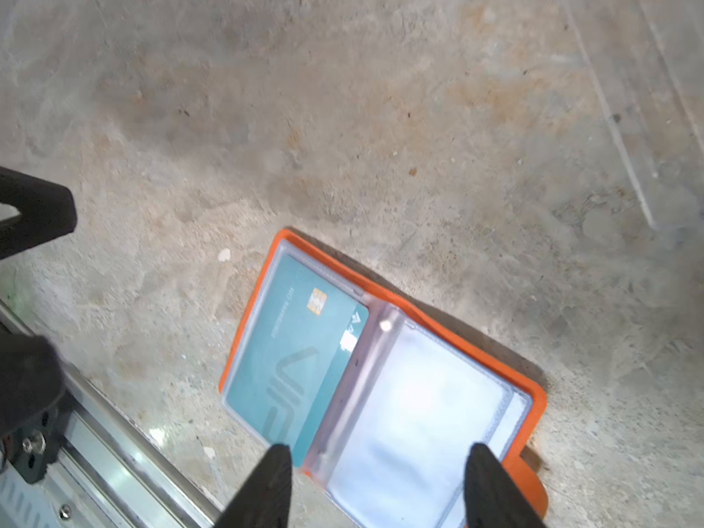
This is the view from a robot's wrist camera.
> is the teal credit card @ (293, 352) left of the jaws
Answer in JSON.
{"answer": true}
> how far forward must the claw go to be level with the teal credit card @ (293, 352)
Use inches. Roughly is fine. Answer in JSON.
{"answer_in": 3}
